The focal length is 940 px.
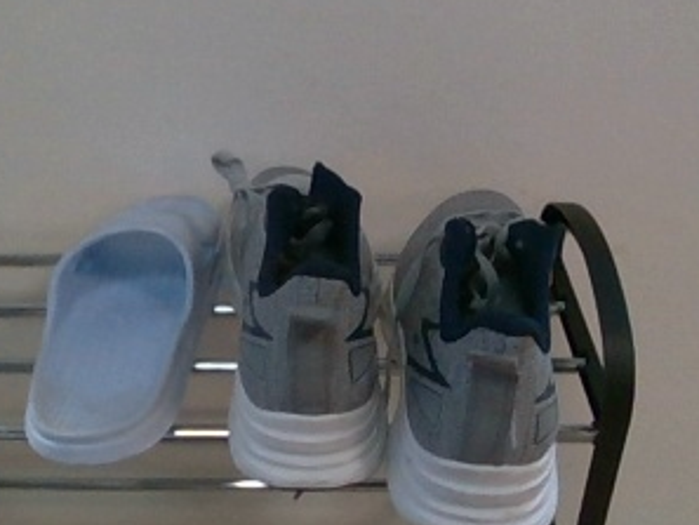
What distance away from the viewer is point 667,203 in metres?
0.582

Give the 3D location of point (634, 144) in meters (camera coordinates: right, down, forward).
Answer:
(0.167, -0.069, 0.561)

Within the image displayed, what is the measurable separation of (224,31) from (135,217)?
11.4 centimetres

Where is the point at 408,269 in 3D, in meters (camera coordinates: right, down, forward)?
(0.029, 0.004, 0.471)

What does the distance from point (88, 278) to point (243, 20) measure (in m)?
0.165

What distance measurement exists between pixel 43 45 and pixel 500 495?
1.130 ft

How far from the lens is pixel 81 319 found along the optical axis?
1.569 feet

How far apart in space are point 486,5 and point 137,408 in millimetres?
283

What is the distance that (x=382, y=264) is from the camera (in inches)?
22.58

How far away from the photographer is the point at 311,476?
1.489ft

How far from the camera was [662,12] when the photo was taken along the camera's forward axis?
0.523 m

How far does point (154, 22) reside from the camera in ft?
1.694

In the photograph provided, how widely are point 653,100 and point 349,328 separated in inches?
9.52

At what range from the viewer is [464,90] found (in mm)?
540

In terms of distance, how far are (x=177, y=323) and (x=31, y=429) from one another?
86 millimetres

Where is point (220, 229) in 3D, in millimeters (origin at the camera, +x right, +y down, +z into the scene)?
(-77, -19, 553)

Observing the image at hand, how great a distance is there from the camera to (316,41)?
0.524 m

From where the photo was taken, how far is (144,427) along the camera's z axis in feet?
1.419
